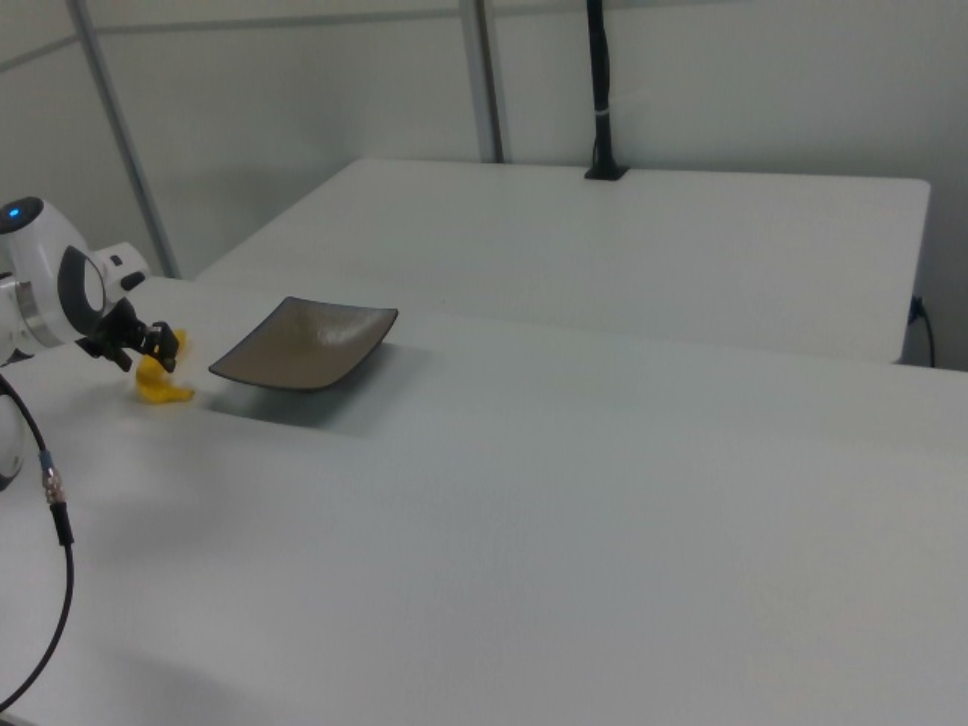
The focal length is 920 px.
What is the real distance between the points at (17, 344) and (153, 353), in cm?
44.3
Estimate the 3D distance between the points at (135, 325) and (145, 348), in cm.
4.7
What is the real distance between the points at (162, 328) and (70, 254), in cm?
21.2
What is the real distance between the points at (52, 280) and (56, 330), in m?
0.059
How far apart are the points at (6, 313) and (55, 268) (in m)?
0.231
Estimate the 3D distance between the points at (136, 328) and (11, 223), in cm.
24.7
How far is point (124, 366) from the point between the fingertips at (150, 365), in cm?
3.7
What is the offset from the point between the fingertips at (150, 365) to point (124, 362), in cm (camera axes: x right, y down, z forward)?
-3.7, -0.5, -0.6
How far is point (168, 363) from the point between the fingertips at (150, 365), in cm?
4.4
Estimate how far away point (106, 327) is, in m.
1.247
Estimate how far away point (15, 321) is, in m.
0.884
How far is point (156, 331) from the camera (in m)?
1.292
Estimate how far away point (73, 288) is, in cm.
108.1
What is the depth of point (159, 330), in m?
1.295
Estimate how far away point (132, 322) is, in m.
1.279
